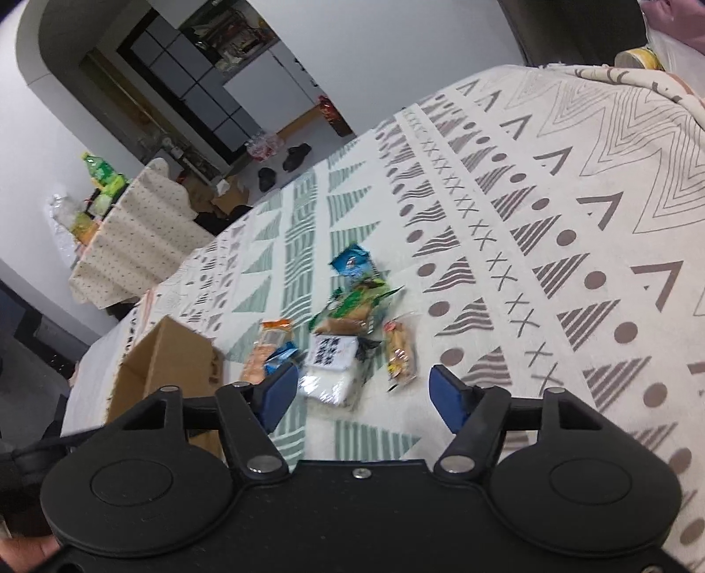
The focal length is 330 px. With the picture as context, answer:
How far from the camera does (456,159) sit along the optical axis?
35.6 cm

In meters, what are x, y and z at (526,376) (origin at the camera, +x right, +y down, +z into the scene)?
(0.106, 0.056, 0.187)

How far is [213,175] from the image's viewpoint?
3.017m

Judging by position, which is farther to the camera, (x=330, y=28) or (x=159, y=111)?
(x=159, y=111)

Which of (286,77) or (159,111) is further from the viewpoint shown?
(159,111)

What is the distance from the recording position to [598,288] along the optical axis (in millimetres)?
184

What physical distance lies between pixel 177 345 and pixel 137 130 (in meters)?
3.338

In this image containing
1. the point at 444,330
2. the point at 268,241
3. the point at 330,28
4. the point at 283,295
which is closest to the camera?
the point at 444,330

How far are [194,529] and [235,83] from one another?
9.336 ft

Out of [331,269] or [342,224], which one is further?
[342,224]

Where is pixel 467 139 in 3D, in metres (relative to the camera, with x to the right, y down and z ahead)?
(0.131, -0.184, 0.360)

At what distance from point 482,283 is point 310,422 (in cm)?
18.5

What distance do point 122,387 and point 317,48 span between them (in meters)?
1.381

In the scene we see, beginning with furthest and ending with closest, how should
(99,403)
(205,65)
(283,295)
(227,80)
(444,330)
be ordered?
(205,65) > (227,80) > (99,403) > (283,295) > (444,330)

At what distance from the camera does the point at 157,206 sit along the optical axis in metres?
0.882

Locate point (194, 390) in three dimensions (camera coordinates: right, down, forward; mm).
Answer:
(-182, 110, 312)

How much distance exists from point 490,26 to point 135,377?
170.0cm

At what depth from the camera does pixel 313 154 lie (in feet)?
6.309

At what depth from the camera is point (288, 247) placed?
475 mm

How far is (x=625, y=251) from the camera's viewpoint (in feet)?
0.593

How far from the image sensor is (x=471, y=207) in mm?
303

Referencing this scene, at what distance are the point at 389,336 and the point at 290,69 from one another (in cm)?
260.4

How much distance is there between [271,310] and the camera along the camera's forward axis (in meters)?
0.411
